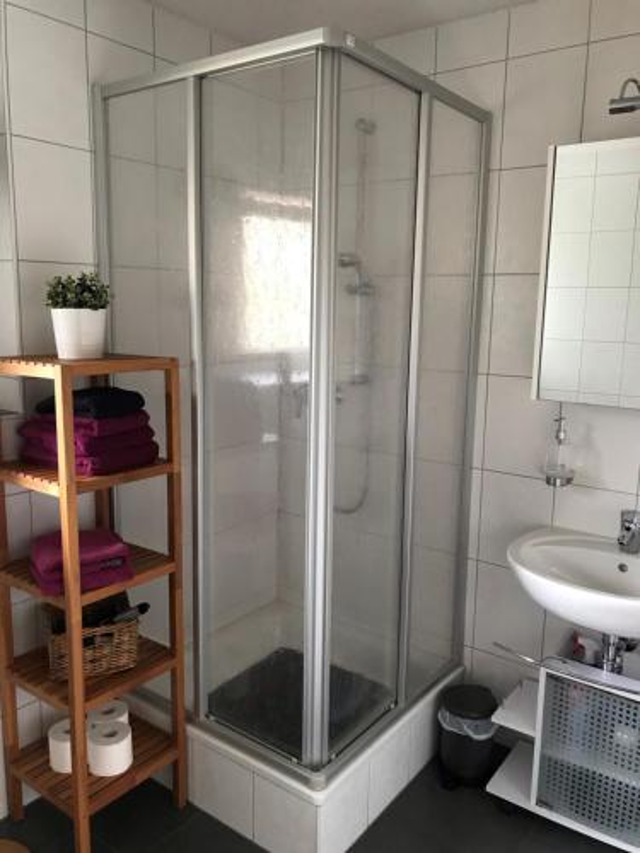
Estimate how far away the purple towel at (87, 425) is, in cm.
168.0
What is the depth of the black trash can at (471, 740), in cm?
210.7
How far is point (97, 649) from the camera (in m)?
1.772
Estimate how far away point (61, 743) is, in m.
1.807
